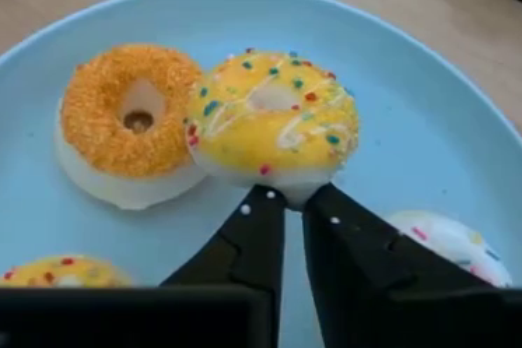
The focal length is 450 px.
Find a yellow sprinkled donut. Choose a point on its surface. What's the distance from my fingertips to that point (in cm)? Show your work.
Where the fingertips would meet: at (293, 198), depth ≈ 10.9 cm
Yellow sprinkled donut: at (273, 118), depth ≈ 10.0 cm
Ahead = object depth - fingertip depth = 10.0 - 10.9 = -0.9 cm
Right of the fingertips ≈ -0.5 cm
Down from the fingertips ≈ -1.9 cm
Straight-line distance = √(ahead² + right² + down²) = √((-0.9)² + (-0.5)² + (-1.9)²) = 2.2 cm
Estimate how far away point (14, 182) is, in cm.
12.8
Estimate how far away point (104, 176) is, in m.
0.120
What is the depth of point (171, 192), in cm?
12.2
